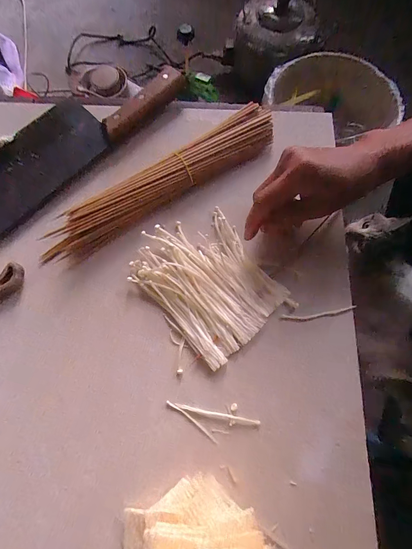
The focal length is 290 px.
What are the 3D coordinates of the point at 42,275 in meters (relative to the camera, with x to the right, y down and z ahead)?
(-0.171, 0.001, 0.299)

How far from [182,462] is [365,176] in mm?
306

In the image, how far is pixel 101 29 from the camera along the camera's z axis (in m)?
1.073

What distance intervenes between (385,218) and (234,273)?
33.4 cm

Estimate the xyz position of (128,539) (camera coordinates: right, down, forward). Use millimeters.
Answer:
(-64, 218, 234)

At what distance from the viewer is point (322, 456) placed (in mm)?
263

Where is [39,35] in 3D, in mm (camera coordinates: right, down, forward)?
(-519, -746, 903)

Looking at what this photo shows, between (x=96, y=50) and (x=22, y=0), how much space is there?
23.0 centimetres

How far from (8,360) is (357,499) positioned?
0.352 meters

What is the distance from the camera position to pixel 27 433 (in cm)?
27.0

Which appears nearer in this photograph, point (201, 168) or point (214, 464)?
point (214, 464)

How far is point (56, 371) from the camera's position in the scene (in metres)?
0.286

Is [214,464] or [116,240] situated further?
[116,240]

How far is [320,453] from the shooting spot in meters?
0.264

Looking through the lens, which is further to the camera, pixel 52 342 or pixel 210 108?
pixel 210 108

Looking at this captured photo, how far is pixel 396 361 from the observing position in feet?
1.617

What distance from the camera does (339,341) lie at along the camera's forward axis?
0.969ft

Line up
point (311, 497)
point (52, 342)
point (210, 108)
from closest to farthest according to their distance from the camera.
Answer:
point (311, 497) < point (52, 342) < point (210, 108)

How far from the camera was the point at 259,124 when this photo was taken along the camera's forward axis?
329 mm

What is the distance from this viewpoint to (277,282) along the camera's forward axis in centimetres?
30.0

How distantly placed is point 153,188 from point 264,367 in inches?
8.55

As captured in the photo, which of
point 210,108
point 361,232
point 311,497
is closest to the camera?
point 311,497

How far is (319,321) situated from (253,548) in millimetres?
191
